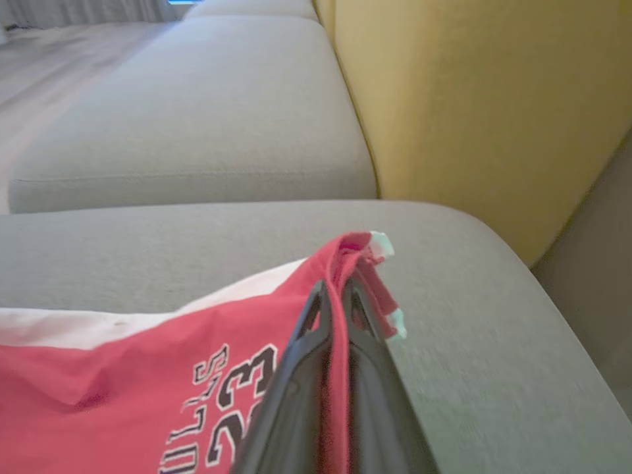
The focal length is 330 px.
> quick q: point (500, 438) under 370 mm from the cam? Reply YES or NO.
YES
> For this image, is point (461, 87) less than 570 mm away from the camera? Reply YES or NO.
YES
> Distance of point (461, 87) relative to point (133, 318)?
roughly 389 mm
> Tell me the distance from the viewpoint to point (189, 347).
roughly 159 mm
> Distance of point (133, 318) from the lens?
roughly 204 mm
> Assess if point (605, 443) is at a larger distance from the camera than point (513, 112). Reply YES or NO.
NO
